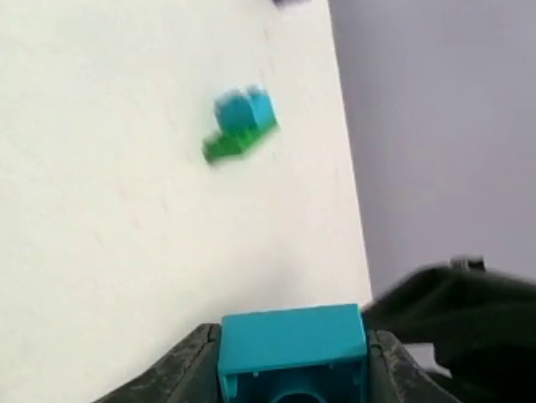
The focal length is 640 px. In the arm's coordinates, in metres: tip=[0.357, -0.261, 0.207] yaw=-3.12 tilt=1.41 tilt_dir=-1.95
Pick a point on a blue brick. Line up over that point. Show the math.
Blue brick: pixel (291, 363)
Where the gripper would land: (296, 342)
Offset right in the image ≈ -0.014 m
Offset up in the image ≈ -0.007 m
Image right, in the arm's axes = (cos(yaw), sin(yaw)) = (cos(-3.12), sin(-3.12)) = (-1.000, -0.022)
Image up, in the arm's axes = (-sin(yaw), cos(yaw)) = (0.022, -1.000)
Move = offset right × image right + offset up × image up = -0.014 × (-1.000, -0.022) + (-0.007) × (0.022, -1.000) = (0.014, 0.007) m
Target = tip + move = (0.357, -0.261) + (0.014, 0.007) = (0.371, -0.254) m
Length of the move = √(0.014² + 0.007²) = 0.016 m
Lined up before the move (within 0.02 m)? 0.016 < 0.02, so yes
